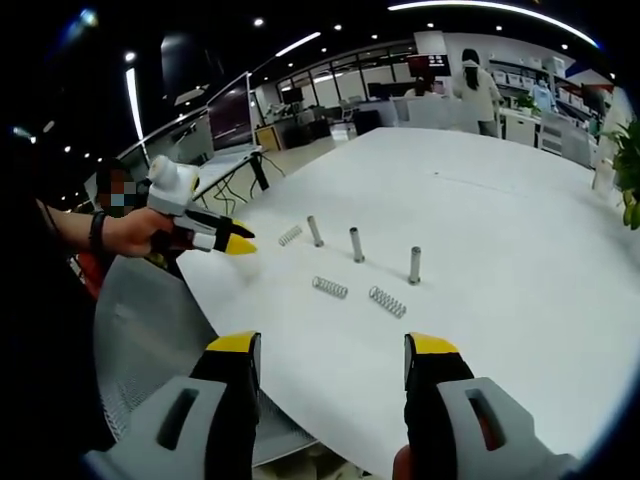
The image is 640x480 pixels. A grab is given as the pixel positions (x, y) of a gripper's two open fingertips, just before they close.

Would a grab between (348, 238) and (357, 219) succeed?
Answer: No

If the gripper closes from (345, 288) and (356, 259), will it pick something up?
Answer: No

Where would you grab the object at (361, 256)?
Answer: [[338, 248], [376, 245]]

